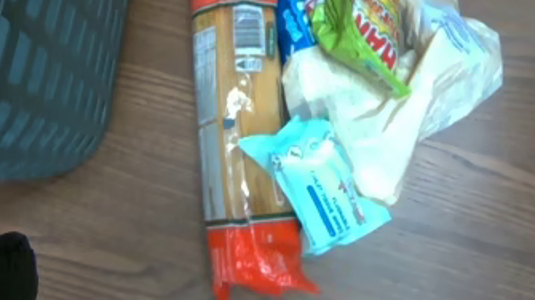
quick one: does the green candy bag at [360, 8] have to move left or right to line up with the gripper?
A) left B) right
Answer: A) left
Is the gripper on the left-hand side of the light blue packet?
A) No B) Yes
Answer: B) Yes
With respect to the picture, does the green candy bag at [360, 8] head down or up to reach the light blue packet?
A) up B) down
Answer: B) down
